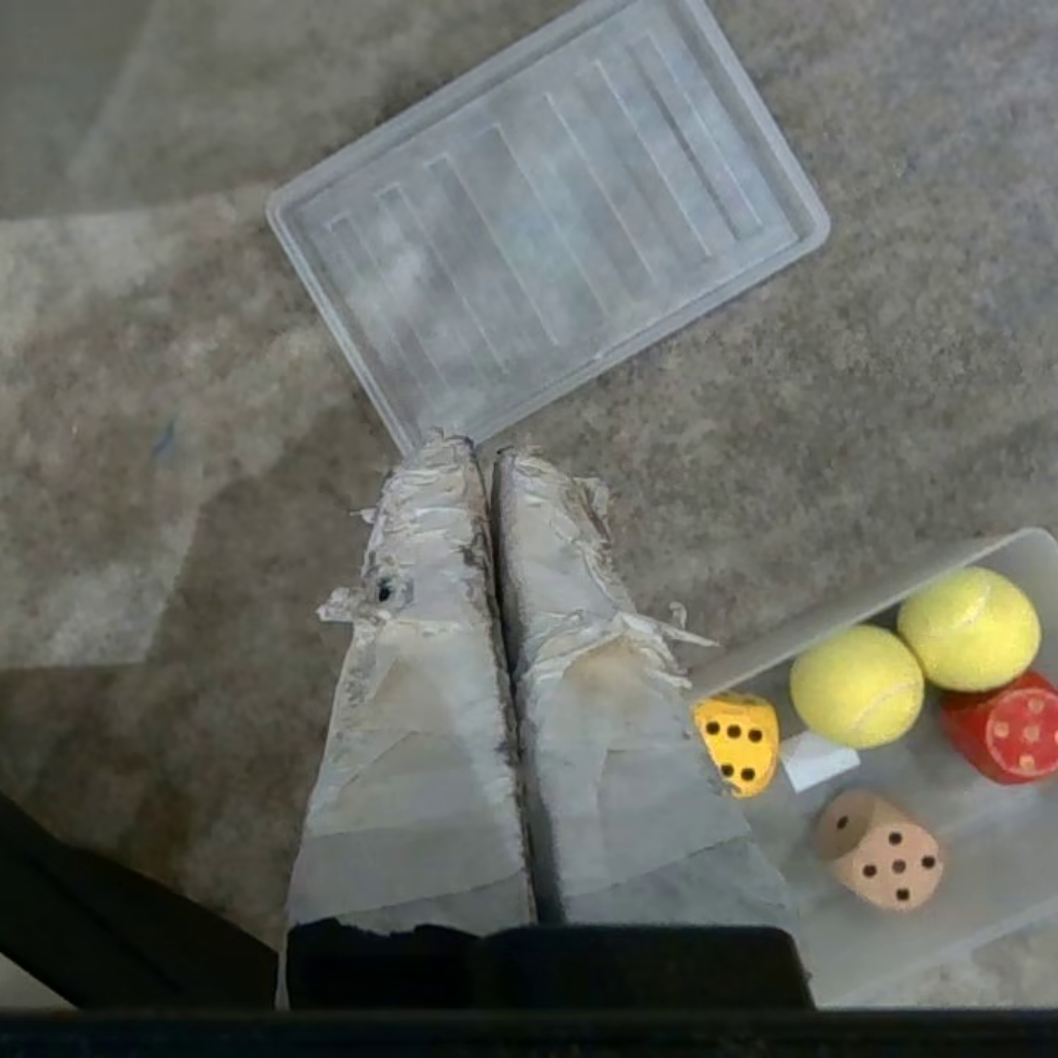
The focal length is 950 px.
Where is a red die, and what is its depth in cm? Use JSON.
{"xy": [1010, 725], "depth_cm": 50.1}
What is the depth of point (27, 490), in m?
0.585
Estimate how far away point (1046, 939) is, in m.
0.558
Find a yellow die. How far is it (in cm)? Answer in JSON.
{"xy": [735, 717], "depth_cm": 50.8}
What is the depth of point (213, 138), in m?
0.568
